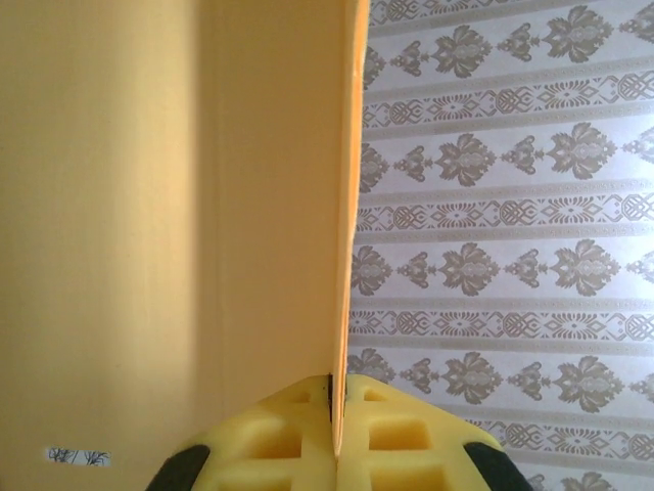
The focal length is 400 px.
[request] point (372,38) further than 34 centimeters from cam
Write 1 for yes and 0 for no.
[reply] 1
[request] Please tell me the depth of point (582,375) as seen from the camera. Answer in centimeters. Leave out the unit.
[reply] 48.1
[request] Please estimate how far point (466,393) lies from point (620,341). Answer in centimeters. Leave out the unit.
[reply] 19.2
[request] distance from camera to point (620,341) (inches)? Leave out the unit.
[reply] 18.5
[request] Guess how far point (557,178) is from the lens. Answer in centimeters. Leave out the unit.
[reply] 48.7
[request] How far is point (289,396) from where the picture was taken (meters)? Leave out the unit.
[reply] 0.079
